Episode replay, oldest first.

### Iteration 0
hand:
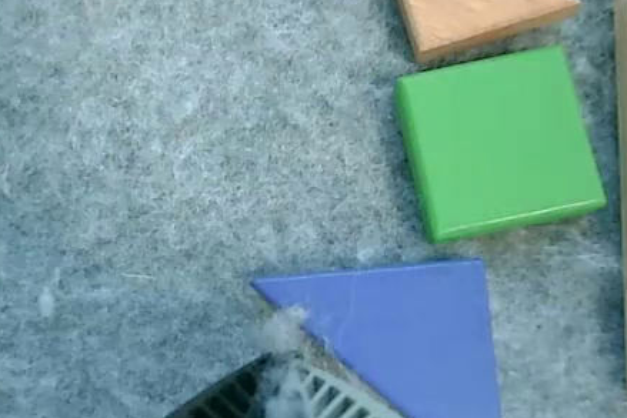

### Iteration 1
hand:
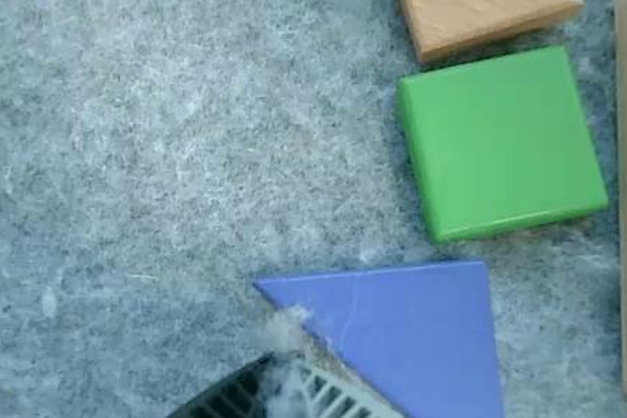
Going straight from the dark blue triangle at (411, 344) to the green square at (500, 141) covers 4.4 centimetres.
